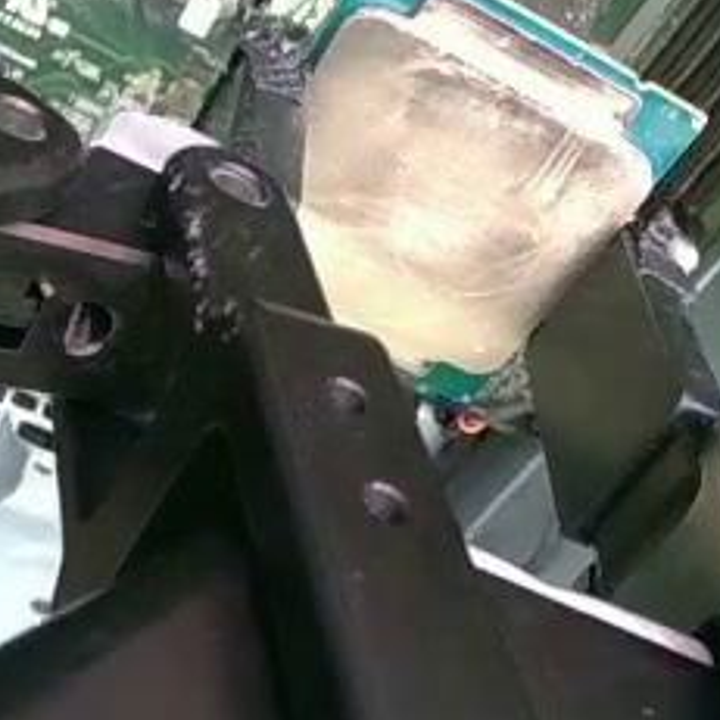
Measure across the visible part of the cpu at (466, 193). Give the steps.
Actual size ≈ 4.0 cm
Endpoints: (304, 95), (581, 263)
Size in pixels = √((581 − 304)² + (263 − 95)²) = 324 px
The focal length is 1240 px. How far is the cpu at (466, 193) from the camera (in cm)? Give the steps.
Distance = focal length × actual size / size in pixels = 1240 × 4.0 / 324 = 15.3 cm
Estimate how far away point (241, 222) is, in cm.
10.8
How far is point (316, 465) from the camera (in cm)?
7.9
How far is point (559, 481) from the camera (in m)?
0.140
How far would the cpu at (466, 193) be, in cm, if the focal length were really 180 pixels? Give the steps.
Distance = focal length × actual size / size in pixels = 180 × 4.0 / 324 = 2.2 cm
